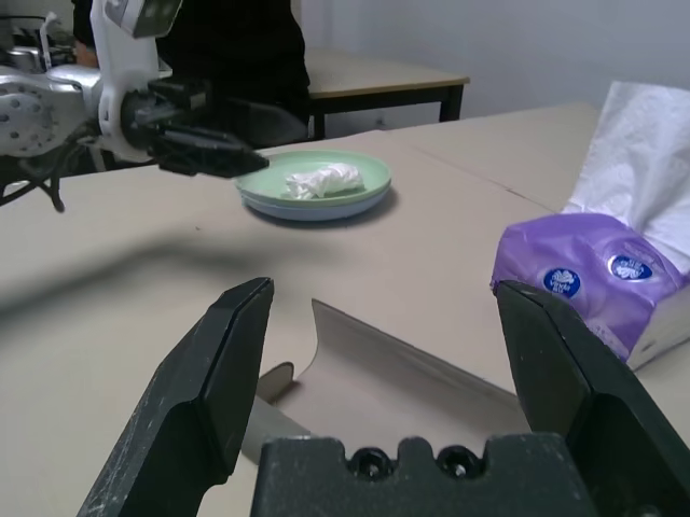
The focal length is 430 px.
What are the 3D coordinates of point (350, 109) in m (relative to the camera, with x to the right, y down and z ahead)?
(0.034, -0.424, 1.224)

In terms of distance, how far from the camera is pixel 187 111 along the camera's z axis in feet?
1.042

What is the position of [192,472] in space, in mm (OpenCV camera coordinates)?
(-28, 41, 80)

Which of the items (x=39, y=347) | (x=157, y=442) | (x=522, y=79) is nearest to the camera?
(x=157, y=442)

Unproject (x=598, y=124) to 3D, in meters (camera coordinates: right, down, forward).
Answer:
(0.191, -0.098, 0.311)

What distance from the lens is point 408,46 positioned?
203.1 cm

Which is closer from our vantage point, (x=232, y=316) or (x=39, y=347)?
(x=232, y=316)

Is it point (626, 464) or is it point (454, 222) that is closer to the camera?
point (626, 464)

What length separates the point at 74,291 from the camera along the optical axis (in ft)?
1.161

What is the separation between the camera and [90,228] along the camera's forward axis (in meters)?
0.448

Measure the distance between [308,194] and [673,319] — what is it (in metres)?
0.343

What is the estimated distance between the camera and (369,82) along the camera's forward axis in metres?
1.261

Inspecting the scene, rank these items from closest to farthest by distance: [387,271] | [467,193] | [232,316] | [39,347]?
[232,316], [39,347], [387,271], [467,193]

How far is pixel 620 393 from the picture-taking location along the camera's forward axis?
7.5 cm

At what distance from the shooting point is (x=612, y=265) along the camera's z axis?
0.278 meters

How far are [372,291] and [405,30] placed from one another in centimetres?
201.1

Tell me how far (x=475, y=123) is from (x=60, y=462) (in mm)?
866

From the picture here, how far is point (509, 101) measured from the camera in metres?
1.654

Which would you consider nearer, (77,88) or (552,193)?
(77,88)

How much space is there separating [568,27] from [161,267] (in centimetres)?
156.8

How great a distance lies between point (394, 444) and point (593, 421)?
0.174 metres

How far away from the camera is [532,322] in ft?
0.329

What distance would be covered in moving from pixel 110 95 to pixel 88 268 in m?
0.163
